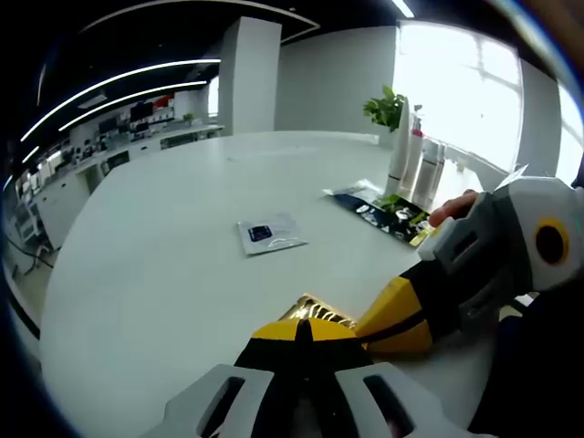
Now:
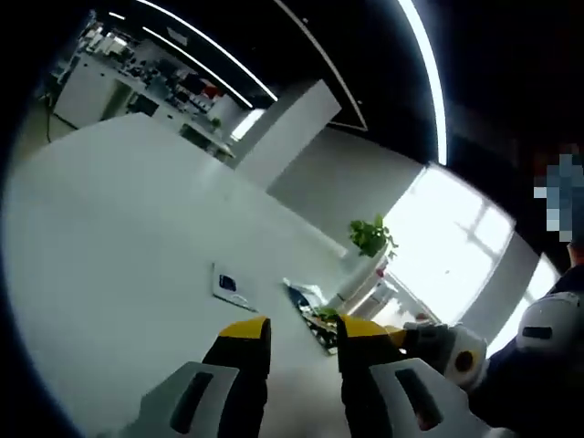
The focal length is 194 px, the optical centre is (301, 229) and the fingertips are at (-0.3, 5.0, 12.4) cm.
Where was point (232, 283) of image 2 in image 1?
[265, 230]
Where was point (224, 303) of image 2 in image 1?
[263, 256]
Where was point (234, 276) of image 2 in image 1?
[263, 222]
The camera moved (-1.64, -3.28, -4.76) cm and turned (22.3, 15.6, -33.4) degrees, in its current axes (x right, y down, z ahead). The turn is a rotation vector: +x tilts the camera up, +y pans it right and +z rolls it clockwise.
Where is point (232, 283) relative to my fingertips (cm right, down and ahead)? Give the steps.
Match in image 1: (265, 230)
Lens distortion: too large to triangulate
Depth by eye ≈ 23.3 cm
Right of the camera ≈ -8.9 cm
Down from the camera ≈ 6.9 cm
Offset = (right, down, depth) − fingertips = (-8.9, 6.9, 23.3) − (-0.3, 5.0, 12.4) = (-8.6, 1.9, 10.9) cm
If I closed now, would that point be between the fingertips? no
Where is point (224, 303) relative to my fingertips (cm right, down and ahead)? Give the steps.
Match in image 1: (263, 256)
Lens distortion: too large to triangulate
Depth by eye ≈ 19.1 cm
Right of the camera ≈ -8.5 cm
Down from the camera ≈ 8.1 cm
Offset = (right, down, depth) − fingertips = (-8.5, 8.1, 19.1) − (-0.3, 5.0, 12.4) = (-8.2, 3.1, 6.7) cm
If I closed now, would that point be between the fingertips? no
